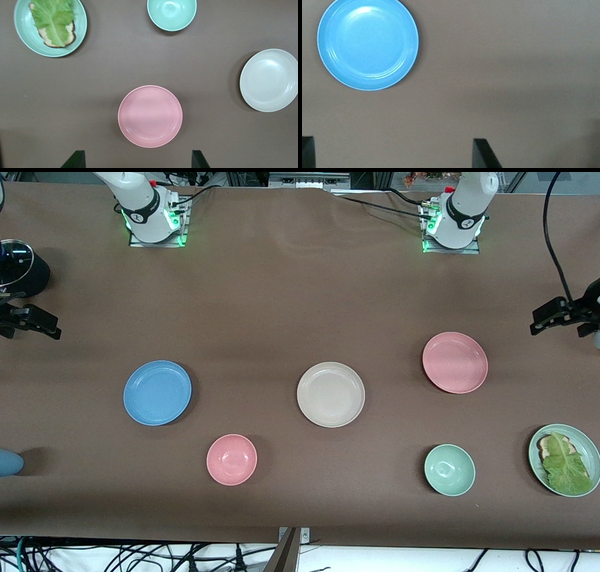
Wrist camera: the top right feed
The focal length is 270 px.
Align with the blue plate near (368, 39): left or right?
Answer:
left
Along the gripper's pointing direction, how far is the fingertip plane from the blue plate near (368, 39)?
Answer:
38.0 centimeters
